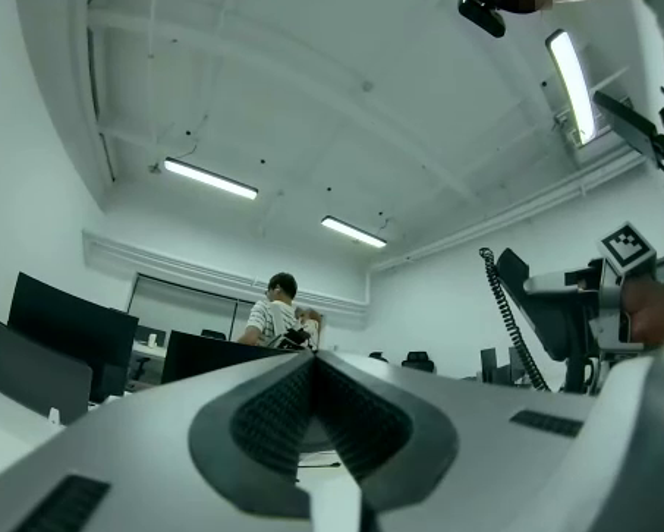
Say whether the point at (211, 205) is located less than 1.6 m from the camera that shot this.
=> no
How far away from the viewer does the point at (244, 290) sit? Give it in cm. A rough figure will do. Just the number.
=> 378
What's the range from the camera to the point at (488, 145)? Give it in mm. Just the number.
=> 2331
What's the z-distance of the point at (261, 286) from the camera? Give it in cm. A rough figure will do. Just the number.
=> 382
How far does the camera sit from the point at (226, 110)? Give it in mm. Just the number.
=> 2056
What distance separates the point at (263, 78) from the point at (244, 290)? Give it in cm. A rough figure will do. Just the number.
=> 327
